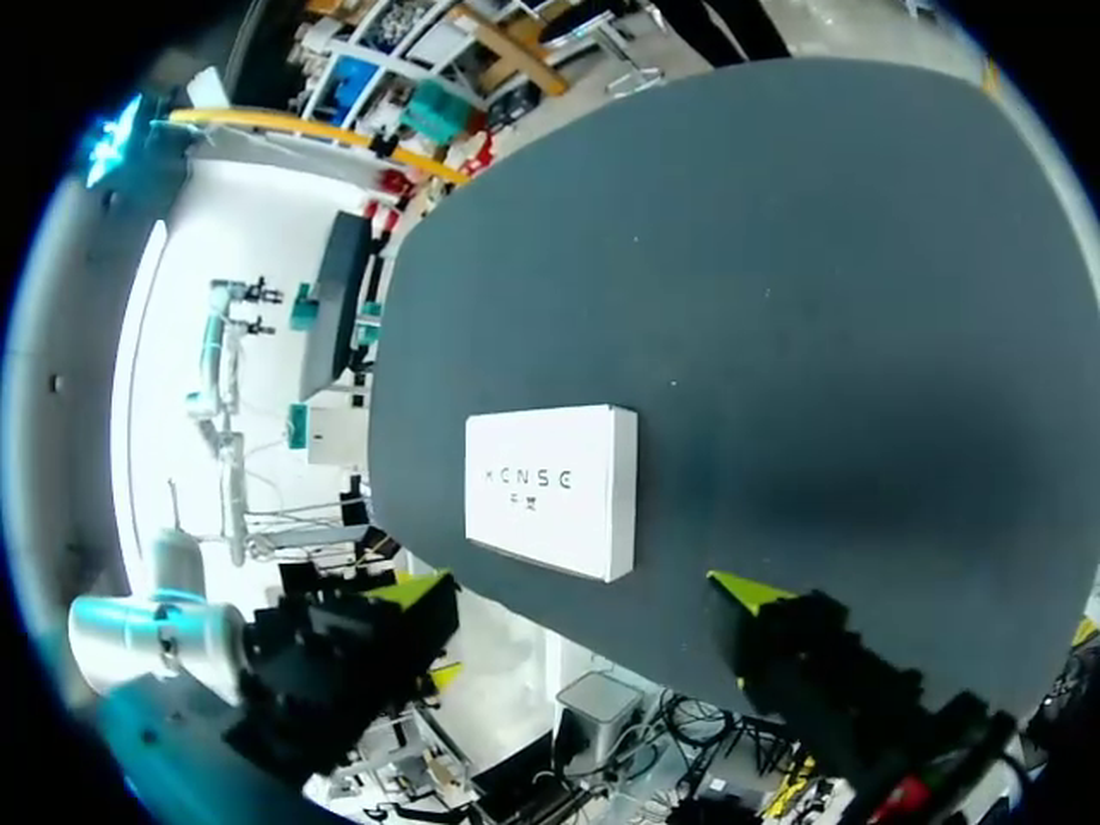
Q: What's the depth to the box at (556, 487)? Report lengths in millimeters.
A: That's 325 mm.
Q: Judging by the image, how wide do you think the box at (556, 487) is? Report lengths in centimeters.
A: About 14.9 cm.
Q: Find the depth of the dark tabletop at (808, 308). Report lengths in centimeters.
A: Looks like 21.9 cm.
